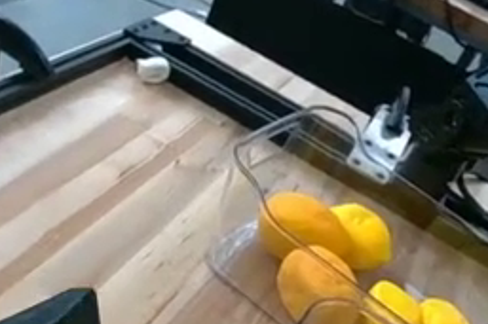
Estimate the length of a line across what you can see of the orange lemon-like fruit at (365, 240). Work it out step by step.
Actual size ≈ 6.1 cm
Endpoints: (354, 202), (374, 267)
Size in the image = √((374 − 354)² + (267 − 202)²) = 68 px
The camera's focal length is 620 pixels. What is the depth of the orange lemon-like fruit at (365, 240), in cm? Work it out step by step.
Distance = focal length × actual size ÷ size in the image = 620 × 6.1 ÷ 68 = 55.6 cm
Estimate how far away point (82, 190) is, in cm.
51.4
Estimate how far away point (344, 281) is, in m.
0.46
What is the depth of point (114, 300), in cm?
44.2
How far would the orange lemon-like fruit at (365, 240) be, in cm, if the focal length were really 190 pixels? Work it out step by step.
Distance = focal length × actual size ÷ size in the image = 190 × 6.1 ÷ 68 = 17.0 cm
